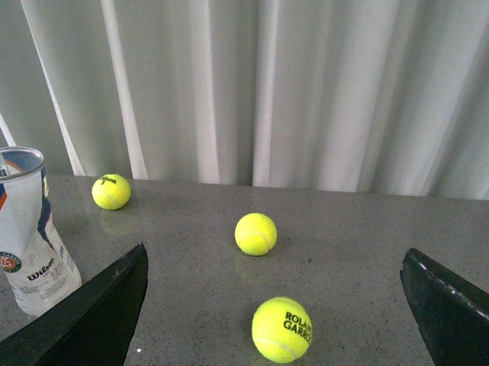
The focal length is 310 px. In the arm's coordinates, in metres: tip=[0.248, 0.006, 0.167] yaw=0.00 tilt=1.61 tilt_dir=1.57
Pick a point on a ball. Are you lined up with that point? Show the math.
Ball: at (280, 327)
Spot straight below the gripper: below the picture
Error right in the picture ≈ 0.026 m
Error up in the picture ≈ 0.134 m
Picture right, in the arm's axes = (cos(yaw), sin(yaw)) = (cos(0.00), sin(0.00)) = (1.000, 0.000)
Picture up, in the arm's axes = (-sin(yaw), cos(yaw)) = (0.000, 1.000)
Move = error right × picture right + error up × picture up = 0.026 × (1.000, 0.000) + 0.134 × (0.000, 1.000) = (0.026, 0.134) m
Target = tip + move = (0.248, 0.006) + (0.026, 0.134) = (0.274, 0.140) m
Distance to move = √(0.026² + 0.134²) = 0.136 m
Lined up (within 0.02 m)? 0.136 ≥ 0.02, so no
